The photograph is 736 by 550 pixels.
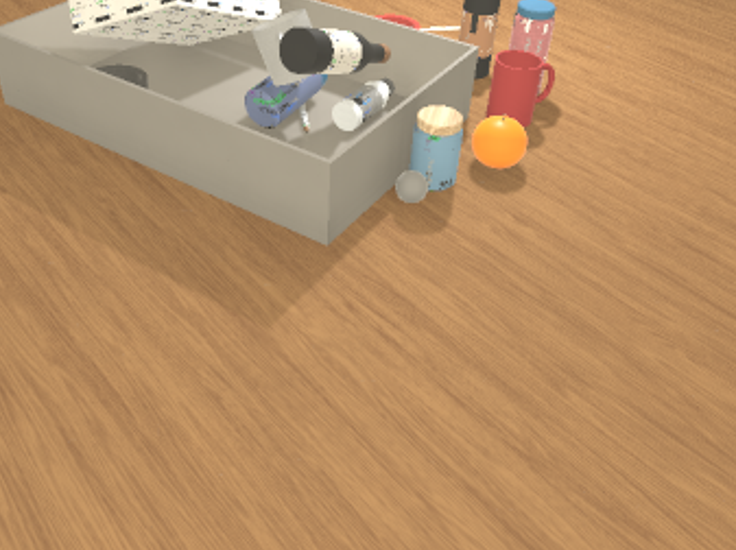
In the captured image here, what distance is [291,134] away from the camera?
1.155m

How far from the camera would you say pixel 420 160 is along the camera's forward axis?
1.039 metres

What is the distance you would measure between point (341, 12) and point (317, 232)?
1.524 feet

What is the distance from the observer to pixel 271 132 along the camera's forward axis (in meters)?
1.157

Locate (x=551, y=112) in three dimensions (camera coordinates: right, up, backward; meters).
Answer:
(0.295, 0.262, -1.259)

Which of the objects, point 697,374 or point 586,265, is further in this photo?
point 586,265

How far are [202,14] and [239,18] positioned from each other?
85mm

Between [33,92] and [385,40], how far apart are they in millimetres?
539

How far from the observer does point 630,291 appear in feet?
3.066

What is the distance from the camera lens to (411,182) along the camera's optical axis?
1014 mm

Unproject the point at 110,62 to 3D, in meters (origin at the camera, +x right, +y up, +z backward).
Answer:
(-0.439, 0.361, -1.301)

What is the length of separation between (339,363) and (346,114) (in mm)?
468

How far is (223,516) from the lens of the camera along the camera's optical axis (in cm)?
68.1

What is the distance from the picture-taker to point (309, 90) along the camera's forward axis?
117.2 cm

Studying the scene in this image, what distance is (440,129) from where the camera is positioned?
1002mm
